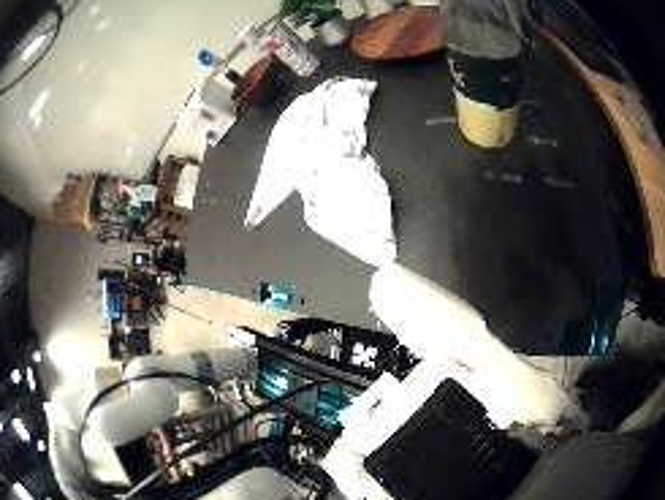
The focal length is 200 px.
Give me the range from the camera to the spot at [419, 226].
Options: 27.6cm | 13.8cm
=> 27.6cm
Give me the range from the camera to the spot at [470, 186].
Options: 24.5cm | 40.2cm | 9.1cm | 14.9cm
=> 24.5cm
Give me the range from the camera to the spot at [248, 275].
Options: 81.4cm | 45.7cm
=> 45.7cm
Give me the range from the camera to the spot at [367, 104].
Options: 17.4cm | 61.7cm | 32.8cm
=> 32.8cm
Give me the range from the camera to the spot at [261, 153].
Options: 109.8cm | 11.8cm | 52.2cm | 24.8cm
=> 52.2cm
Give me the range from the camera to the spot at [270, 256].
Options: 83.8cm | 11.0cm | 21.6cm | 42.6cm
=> 42.6cm
